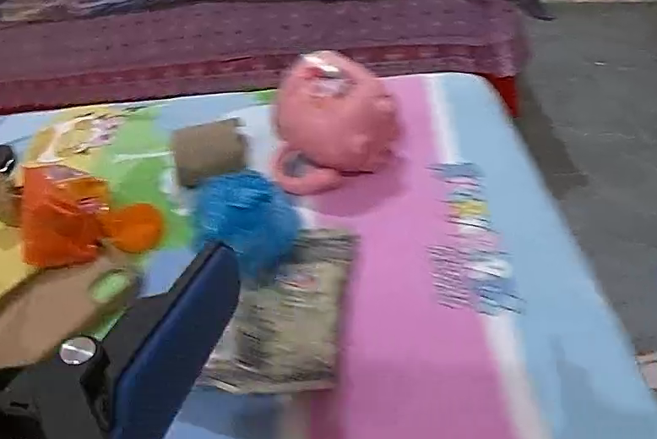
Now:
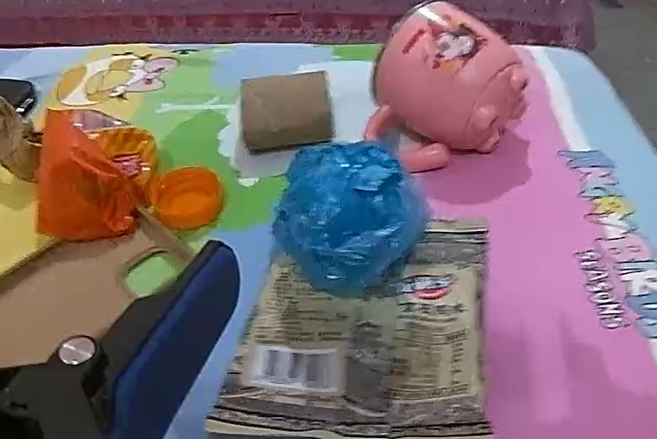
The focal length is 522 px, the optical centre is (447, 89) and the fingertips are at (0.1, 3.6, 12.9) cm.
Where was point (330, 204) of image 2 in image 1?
[217, 219]
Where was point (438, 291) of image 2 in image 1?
[308, 281]
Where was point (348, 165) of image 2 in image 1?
[227, 189]
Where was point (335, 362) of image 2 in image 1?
[232, 335]
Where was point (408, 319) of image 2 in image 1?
[284, 302]
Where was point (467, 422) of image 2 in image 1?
[317, 373]
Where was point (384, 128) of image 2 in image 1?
[287, 159]
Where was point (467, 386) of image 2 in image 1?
[321, 349]
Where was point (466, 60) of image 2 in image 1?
[342, 98]
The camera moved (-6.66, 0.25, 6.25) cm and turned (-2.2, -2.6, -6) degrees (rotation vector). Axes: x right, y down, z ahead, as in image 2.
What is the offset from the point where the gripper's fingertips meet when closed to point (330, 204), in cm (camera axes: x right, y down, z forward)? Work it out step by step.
In image 1: (217, 219)
Lens distortion: too large to triangulate
Depth ≈ 18.2 cm
Right of the camera ≈ -4.2 cm
Down from the camera ≈ 4.1 cm
From the fingertips = (right, down, depth) - fingertips = (-4.2, 4.1, 18.2) - (0.1, 3.6, 12.9) = (-4.3, 0.5, 5.3) cm
Is that point where the fingertips would close? no
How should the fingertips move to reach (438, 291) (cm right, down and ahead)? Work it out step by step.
In image 1: (308, 281)
Lens distortion: too large to triangulate
Depth ≈ 19.6 cm
Right of the camera ≈ -0.4 cm
Down from the camera ≈ 8.0 cm
From the fingertips = (right, down, depth) - fingertips = (-0.4, 8.0, 19.6) - (0.1, 3.6, 12.9) = (-0.5, 4.4, 6.7) cm
Is that point where the fingertips would close? no
